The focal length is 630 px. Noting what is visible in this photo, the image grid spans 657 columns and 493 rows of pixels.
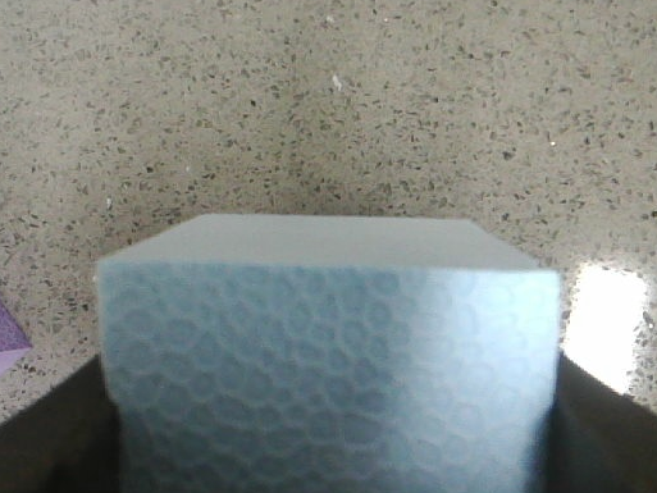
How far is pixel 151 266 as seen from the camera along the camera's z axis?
8.1cm

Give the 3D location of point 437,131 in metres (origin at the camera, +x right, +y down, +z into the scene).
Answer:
(0.039, -0.041, 0.220)

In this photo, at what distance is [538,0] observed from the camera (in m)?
0.220

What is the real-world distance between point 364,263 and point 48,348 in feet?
0.613

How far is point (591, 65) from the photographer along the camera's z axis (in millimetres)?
215

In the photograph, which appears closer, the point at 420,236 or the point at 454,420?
the point at 454,420

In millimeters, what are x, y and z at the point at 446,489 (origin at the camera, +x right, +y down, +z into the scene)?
(16, 32, 86)

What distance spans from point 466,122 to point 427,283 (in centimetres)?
15.0

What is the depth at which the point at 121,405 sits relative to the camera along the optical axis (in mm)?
85

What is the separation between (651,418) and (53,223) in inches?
8.43

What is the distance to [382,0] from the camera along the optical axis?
22.7cm

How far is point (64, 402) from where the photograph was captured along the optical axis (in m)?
0.084

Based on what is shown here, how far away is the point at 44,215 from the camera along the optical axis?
9.36 inches

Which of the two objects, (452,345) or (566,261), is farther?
(566,261)

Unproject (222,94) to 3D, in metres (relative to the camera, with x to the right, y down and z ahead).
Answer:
(-0.040, -0.057, 0.233)

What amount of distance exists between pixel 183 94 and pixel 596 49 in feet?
0.489

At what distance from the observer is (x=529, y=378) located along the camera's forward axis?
84 mm

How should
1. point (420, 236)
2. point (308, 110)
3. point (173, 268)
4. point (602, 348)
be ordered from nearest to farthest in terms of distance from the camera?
point (173, 268), point (420, 236), point (602, 348), point (308, 110)

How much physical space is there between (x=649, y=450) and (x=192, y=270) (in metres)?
0.058

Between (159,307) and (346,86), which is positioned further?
(346,86)

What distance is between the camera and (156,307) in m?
0.083

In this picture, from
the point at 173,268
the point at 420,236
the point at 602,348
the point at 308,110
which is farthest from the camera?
the point at 308,110
